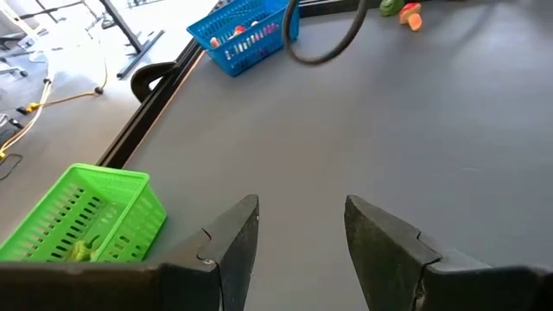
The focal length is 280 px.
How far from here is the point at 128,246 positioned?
23.9 cm

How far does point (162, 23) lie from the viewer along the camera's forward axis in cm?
311.2

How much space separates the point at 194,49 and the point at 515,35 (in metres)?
0.450

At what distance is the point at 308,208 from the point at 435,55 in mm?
240

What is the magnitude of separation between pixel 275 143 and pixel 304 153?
38 mm

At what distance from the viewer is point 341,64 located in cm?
36.3

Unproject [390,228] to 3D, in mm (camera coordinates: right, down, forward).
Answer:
(30, 19, 76)

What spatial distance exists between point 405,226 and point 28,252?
33.2 cm

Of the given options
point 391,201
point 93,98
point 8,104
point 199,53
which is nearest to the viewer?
point 391,201

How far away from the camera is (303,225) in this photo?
9.50 inches

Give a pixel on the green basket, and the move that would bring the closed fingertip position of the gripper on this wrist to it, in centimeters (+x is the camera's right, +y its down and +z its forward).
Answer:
(86, 214), offset (-21.8, 4.2, 19.0)

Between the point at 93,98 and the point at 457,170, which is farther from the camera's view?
the point at 93,98

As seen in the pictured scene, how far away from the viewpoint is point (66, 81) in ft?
9.564

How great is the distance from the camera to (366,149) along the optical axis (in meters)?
0.271

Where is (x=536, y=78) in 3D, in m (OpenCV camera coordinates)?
(0.247, -0.077, 0.267)

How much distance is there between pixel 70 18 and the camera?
3524mm

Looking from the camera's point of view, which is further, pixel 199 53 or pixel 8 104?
pixel 8 104

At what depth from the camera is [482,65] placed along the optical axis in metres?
0.296
